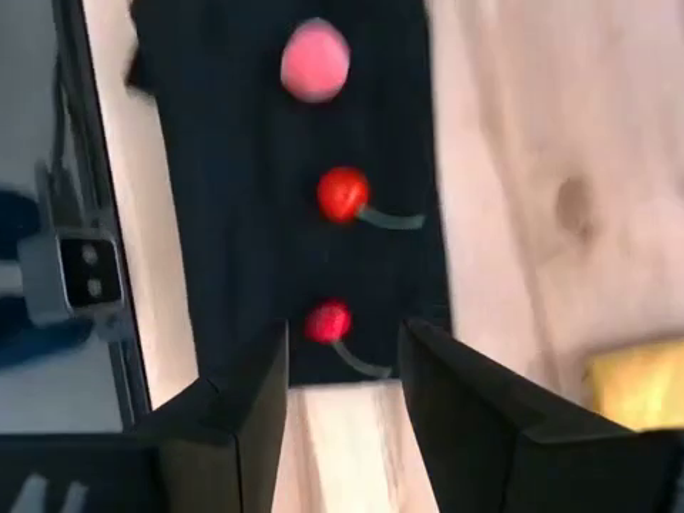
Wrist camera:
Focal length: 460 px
Left/right offset of the pink fruit at column 314, row 60 with respect to the end effector? Report lengths in inches. 0.3 inches left
Work out whether, in its camera frame, the gripper shifts up or down to point straight at the pink fruit at column 314, row 60. up
Determine the axial distance between the fingertips and the pink fruit at column 314, row 60. Report lengths in inches. 6.0 inches
